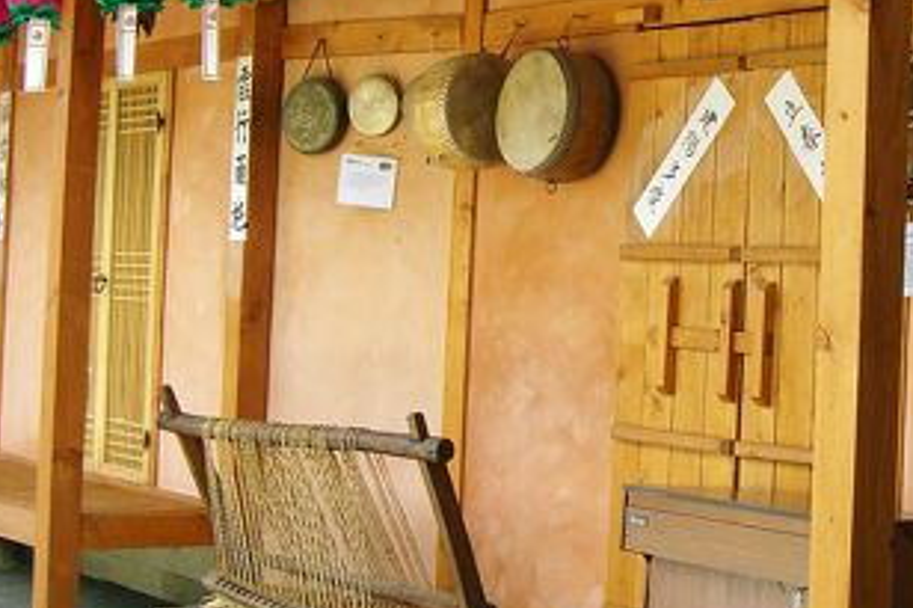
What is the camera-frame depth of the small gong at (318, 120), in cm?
785.0
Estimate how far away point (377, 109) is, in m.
7.88
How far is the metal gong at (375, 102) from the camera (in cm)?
790.7
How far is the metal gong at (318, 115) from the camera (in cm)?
785.0
